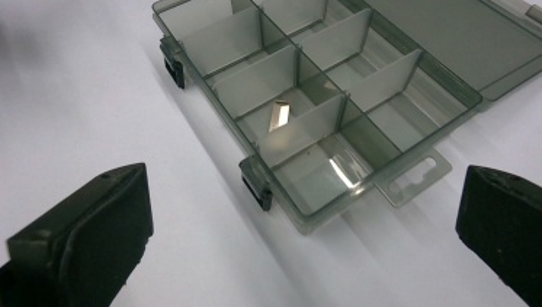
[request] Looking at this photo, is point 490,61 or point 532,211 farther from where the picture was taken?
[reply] point 490,61
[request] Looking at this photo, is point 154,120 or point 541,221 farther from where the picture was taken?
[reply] point 154,120
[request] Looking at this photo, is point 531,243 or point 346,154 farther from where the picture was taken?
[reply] point 346,154
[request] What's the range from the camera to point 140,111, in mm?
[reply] 239 mm
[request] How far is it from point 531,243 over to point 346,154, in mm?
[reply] 144 mm
